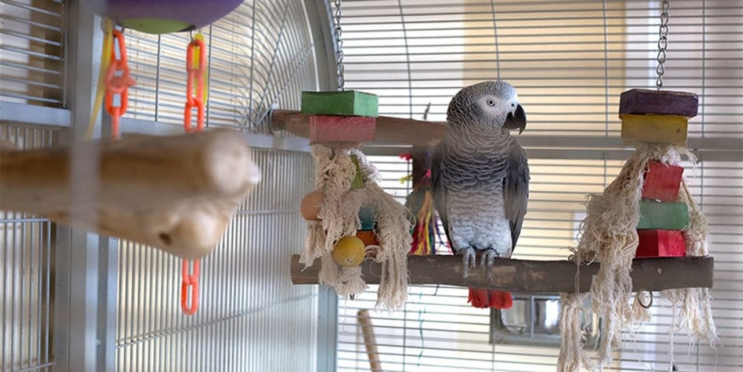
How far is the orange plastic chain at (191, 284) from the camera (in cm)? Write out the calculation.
Edges: (191, 260), (189, 315)
Real span ≈ 5.7 cm
Apparent span = √((191 − 189)² + (315 − 260)²) = 55 px
Focal length ≈ 730 px
Distance = focal length × real span / apparent span = 730 × 5.7 / 55 = 75.7 cm
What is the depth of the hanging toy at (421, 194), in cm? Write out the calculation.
Edges: (415, 146), (424, 255)
Real span ≈ 26.0 cm
Apparent span = √((424 − 415)² + (255 − 146)²) = 109 px
Distance = focal length × real span / apparent span = 730 × 26.0 / 109 = 174.1 cm
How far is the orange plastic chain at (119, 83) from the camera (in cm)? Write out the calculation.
Edges: (125, 41), (111, 135)
Real span ≈ 8.7 cm
Apparent span = √((125 − 111)² + (135 − 41)²) = 95 px
Distance = focal length × real span / apparent span = 730 × 8.7 / 95 = 66.9 cm
